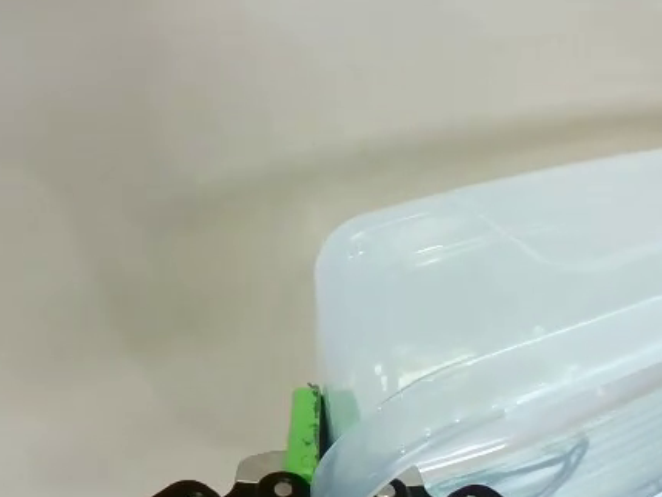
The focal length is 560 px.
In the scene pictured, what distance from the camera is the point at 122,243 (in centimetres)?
18.6

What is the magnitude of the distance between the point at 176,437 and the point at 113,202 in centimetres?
11.8

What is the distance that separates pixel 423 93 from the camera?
0.187m

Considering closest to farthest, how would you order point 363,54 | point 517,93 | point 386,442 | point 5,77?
point 386,442 → point 5,77 → point 363,54 → point 517,93

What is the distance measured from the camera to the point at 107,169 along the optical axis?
171mm

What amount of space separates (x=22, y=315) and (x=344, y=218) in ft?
0.418

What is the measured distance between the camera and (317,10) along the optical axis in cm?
16.4

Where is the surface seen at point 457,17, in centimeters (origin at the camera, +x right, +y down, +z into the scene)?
(4.3, -7.8, 17.6)

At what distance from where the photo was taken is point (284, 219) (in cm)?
19.8

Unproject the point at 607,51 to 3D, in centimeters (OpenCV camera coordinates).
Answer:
(11.0, -7.9, 19.5)

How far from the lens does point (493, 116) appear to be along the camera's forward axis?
198 millimetres

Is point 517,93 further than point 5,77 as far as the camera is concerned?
Yes

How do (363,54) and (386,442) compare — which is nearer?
(386,442)

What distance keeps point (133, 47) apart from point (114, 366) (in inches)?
4.93

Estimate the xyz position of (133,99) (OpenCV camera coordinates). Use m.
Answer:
(-0.061, -0.047, 0.163)

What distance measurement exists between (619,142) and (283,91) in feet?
0.482

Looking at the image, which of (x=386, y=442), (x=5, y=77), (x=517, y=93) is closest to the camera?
(x=386, y=442)

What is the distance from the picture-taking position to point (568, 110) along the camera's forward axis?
205mm

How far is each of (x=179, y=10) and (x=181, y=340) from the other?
0.124 metres

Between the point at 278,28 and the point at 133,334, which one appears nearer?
the point at 278,28

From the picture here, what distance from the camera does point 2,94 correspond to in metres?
0.149

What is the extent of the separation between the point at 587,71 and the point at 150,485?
0.272m

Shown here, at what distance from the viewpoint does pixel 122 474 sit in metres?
0.241
